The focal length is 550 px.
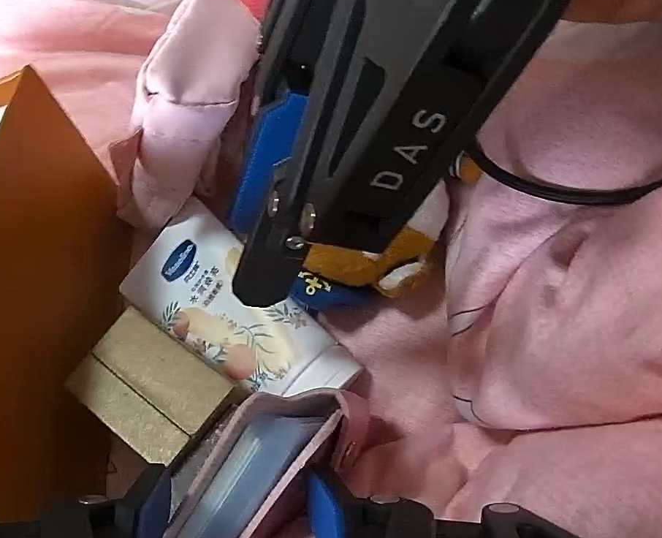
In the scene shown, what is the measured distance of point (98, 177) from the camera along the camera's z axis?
26.4 cm

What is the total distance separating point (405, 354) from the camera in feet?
0.712

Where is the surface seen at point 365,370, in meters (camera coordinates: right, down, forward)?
(0.014, 0.041, 0.218)

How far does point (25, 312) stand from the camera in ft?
0.622

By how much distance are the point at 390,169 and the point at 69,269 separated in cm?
18.1

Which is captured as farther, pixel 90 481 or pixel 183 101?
pixel 90 481

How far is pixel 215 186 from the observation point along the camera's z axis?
0.255 meters

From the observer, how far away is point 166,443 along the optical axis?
0.175 metres

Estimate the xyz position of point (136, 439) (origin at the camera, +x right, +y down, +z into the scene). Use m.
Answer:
(-0.068, 0.060, 0.177)

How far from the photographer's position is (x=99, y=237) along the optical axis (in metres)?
0.257

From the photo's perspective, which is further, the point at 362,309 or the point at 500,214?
the point at 362,309

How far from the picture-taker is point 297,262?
154 mm

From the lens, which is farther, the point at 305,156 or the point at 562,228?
the point at 562,228

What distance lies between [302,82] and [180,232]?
0.108 meters

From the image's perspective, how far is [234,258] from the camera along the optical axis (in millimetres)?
234

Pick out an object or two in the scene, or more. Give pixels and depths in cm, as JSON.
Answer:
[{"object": "pink wallet", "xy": [240, 495], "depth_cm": 12.6}]

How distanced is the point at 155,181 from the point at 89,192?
0.056m

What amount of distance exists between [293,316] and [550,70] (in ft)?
0.445
